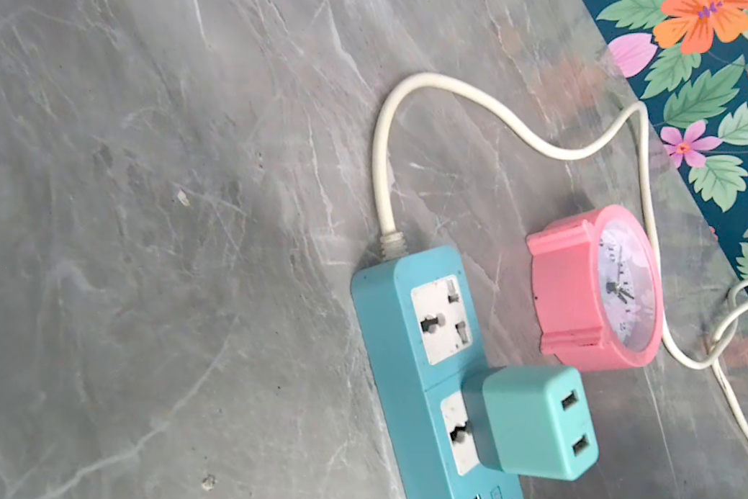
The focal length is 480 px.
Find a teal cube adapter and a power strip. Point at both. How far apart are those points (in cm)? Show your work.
Teal cube adapter: pixel (533, 424), depth: about 20.5 cm
Power strip: pixel (409, 412), depth: about 22.4 cm
Offset across the image: about 5.0 cm
Depth offset = 22.4 - 20.5 = 1.9 cm
Total distance = sqrt(offset across the image^2 + depth offset^2) = sqrt(5.0^2 + 1.9^2) = 5.3 cm
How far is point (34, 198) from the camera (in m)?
0.160
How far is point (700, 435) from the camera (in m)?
0.461
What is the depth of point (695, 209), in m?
0.535
